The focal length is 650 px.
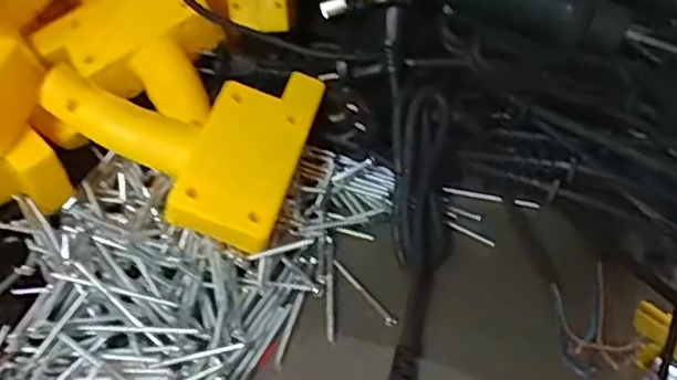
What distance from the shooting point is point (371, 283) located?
1.234 feet

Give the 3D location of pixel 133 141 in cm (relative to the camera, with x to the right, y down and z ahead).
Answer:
(-12.1, -2.8, 38.6)

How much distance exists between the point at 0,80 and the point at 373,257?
0.774ft

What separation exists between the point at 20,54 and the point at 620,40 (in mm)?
365

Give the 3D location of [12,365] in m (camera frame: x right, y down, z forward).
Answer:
(-0.167, 0.090, 0.334)

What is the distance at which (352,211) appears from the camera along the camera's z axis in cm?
41.8

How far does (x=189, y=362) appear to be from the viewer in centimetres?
34.1

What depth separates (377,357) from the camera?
336mm

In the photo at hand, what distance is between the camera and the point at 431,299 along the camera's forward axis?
365 millimetres

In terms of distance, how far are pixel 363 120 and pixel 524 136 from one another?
0.346 feet

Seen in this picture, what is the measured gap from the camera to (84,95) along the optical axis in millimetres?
384

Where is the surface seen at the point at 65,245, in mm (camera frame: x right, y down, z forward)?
(-156, 32, 372)

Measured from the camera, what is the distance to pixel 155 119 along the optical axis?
1.296 ft

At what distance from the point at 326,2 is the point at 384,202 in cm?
19.3

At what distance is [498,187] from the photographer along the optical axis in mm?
415

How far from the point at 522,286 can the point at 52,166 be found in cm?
28.6

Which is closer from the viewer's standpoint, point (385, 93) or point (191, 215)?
point (191, 215)

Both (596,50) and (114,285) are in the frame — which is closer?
(114,285)

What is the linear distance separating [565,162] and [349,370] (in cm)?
17.5

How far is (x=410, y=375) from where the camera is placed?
31.7cm

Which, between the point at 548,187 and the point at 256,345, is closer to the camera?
the point at 256,345
